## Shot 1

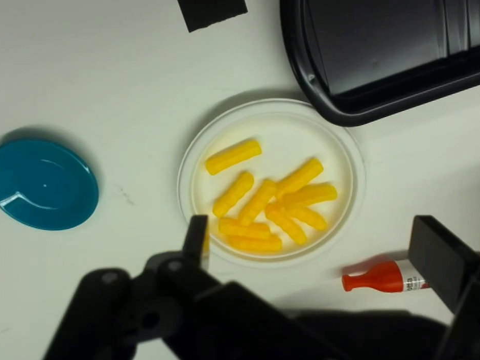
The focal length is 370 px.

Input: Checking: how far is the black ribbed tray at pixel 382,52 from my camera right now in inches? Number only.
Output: 12.1
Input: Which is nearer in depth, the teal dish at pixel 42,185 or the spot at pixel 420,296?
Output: teal dish at pixel 42,185
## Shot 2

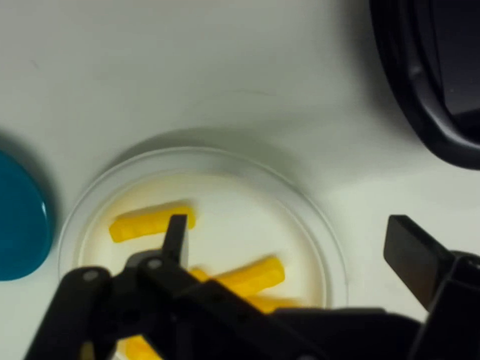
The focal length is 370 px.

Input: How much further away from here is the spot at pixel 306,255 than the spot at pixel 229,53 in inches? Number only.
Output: 1.3
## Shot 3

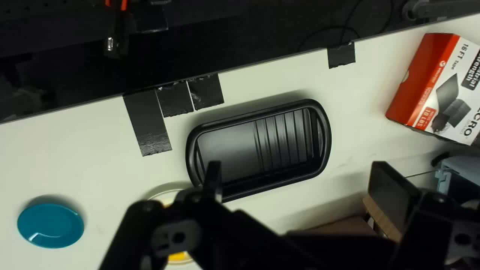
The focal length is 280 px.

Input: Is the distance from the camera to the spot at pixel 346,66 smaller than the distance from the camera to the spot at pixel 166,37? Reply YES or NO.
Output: YES
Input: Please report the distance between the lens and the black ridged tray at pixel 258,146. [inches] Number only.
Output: 19.3
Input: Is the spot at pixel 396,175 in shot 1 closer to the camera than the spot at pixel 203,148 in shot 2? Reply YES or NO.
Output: NO
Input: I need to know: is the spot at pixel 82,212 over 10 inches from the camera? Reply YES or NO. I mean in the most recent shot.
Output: YES
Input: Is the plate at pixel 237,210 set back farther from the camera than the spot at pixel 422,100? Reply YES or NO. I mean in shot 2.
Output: YES
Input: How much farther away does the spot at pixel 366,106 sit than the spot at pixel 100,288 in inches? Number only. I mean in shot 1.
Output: 8.0
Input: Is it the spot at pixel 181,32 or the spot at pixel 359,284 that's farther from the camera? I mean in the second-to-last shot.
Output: spot at pixel 359,284
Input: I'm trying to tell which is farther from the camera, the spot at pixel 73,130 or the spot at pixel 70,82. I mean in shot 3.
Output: spot at pixel 70,82
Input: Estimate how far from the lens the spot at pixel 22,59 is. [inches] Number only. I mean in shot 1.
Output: 11.8
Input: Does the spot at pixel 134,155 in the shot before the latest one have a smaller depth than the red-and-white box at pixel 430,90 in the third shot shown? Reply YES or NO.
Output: YES
